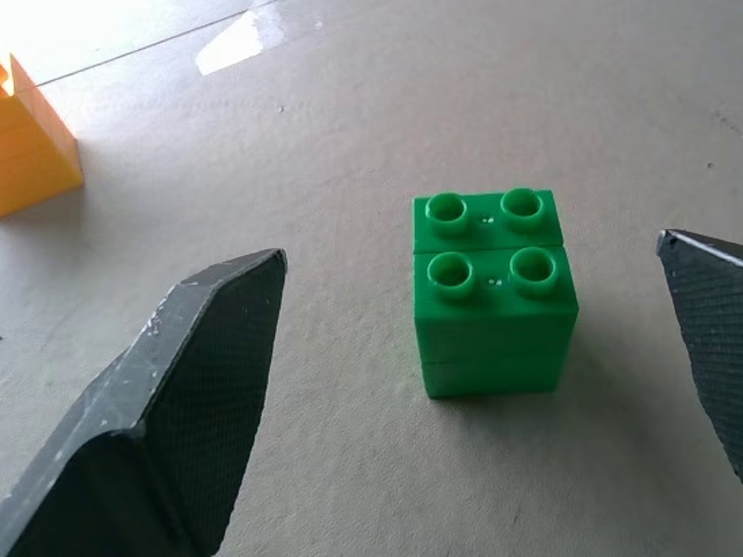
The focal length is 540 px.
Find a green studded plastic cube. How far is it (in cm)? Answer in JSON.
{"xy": [494, 294], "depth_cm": 10.6}
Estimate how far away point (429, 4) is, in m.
0.26
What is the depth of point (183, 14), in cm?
28.1
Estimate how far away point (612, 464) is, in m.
0.12
